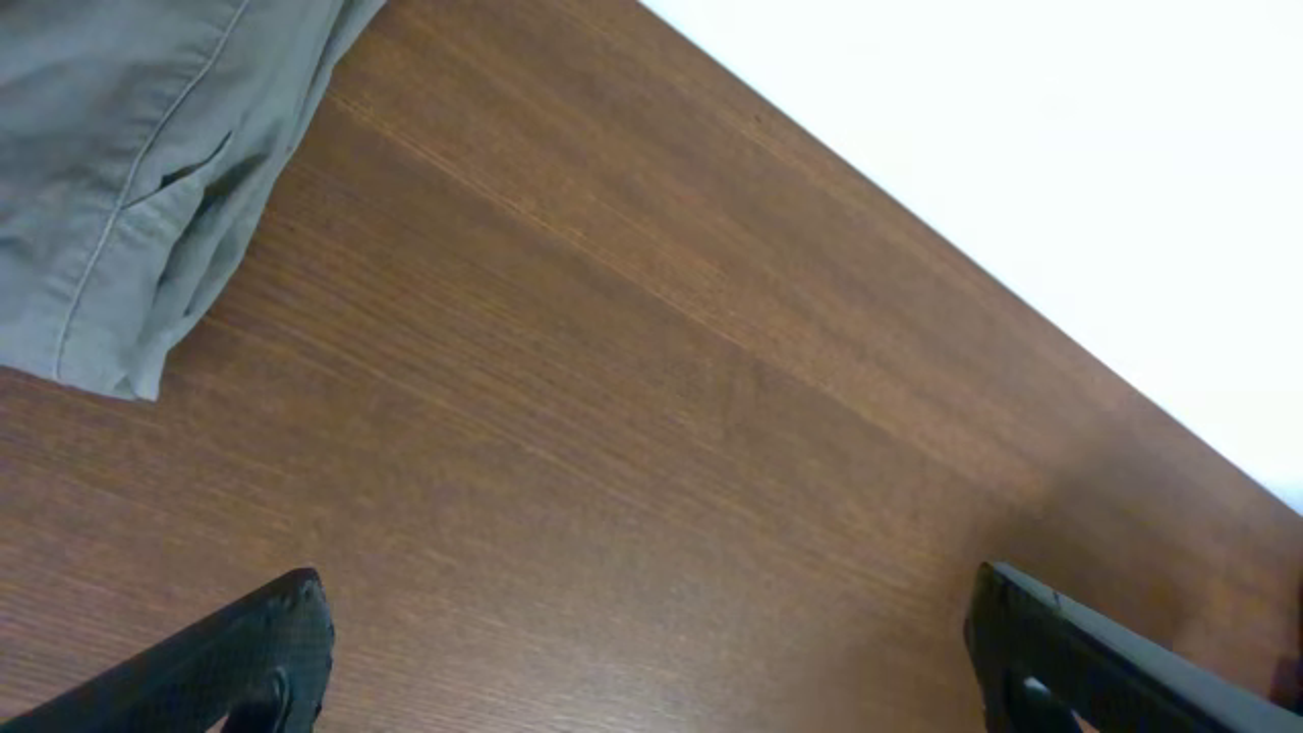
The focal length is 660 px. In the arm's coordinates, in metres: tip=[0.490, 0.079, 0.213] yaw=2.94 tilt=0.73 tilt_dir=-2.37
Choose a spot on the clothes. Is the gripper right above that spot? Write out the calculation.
Clothes: at (123, 165)
Going straight down, the gripper lands at: (425, 497)
Offset right in the picture ≈ -0.110 m
Offset up in the picture ≈ 0.115 m
Picture right, in the arm's axes = (cos(yaw), sin(yaw)) = (cos(2.94), sin(2.94)) = (-0.980, 0.200)
Picture up, in the arm's axes = (-sin(yaw), cos(yaw)) = (-0.200, -0.980)
Move = offset right × picture right + offset up × picture up = -0.110 × (-0.980, 0.200) + 0.115 × (-0.200, -0.980) = (0.085, -0.135) m
New position = tip + move = (0.490, 0.079) + (0.085, -0.135) = (0.575, -0.056) m
Distance to move = √(0.085² + (-0.135)²) = 0.160 m
Lined up (within 0.02 m)? 0.160 ≥ 0.02, so no
